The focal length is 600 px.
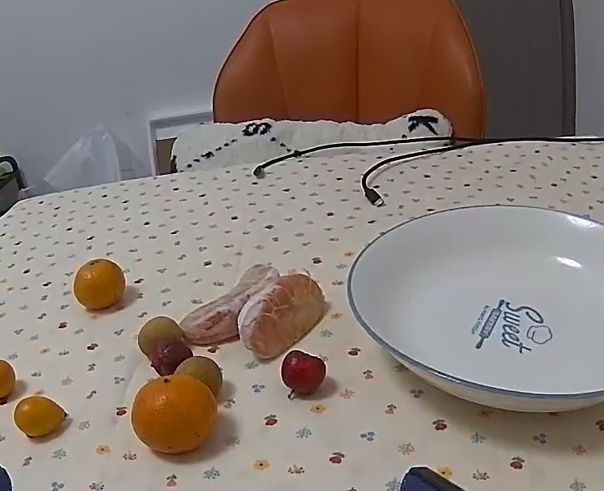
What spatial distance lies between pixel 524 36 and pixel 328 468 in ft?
5.864

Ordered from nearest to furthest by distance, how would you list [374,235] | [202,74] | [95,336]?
[95,336], [374,235], [202,74]

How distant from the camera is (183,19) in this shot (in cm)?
176.1

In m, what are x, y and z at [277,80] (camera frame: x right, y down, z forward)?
(-0.038, -0.295, 1.057)

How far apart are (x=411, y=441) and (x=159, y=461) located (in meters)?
0.129

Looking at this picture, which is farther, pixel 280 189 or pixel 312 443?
pixel 280 189

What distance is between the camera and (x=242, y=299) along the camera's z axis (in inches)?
15.12

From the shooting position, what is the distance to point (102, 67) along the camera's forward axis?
1.824 m

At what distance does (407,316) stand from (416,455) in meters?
0.108

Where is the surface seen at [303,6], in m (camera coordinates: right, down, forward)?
(0.014, -0.438, 1.055)

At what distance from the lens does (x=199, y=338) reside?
376mm

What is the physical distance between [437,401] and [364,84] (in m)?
0.810

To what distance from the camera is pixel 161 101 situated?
1.877 m

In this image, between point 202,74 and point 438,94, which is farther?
point 202,74

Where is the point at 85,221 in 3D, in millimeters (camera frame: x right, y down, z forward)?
(-224, -28, 606)

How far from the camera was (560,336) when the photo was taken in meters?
0.341

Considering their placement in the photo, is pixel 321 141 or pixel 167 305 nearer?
pixel 167 305

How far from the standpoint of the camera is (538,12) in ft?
5.564

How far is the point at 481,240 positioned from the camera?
1.376ft

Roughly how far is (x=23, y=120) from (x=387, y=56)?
1.421 m

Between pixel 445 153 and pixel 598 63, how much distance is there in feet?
4.032

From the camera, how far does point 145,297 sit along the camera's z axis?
1.465ft

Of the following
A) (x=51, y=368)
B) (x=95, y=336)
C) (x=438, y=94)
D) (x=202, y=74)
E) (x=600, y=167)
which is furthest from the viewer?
(x=202, y=74)
